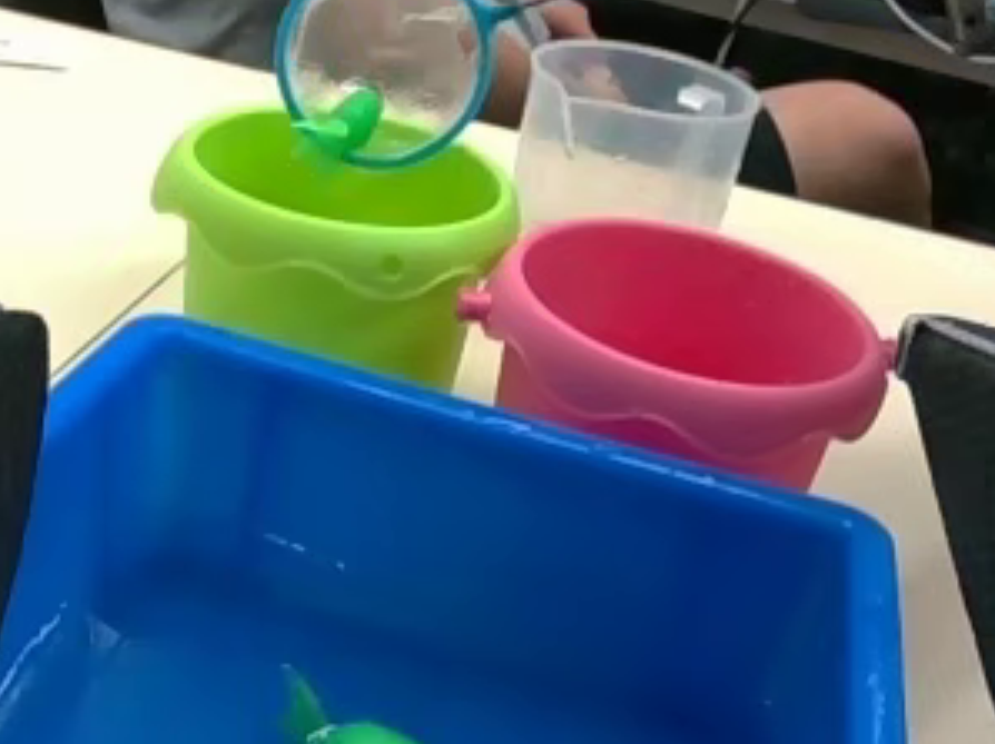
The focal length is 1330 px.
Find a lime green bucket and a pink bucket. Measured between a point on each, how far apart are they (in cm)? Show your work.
Lime green bucket: at (328, 258), depth ≈ 37.8 cm
Pink bucket: at (766, 348), depth ≈ 41.2 cm
Offset in the image plane ≈ 13.6 cm
Depth offset = 41.2 - 37.8 = 3.4 cm
Distance = √(offset in the image plane² + depth offset²) = √(13.6² + 3.4²) = 14.0 cm
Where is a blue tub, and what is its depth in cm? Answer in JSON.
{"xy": [639, 658], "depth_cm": 32.2}
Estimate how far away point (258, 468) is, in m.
0.334
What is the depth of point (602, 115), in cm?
47.4
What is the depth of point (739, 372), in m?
0.420
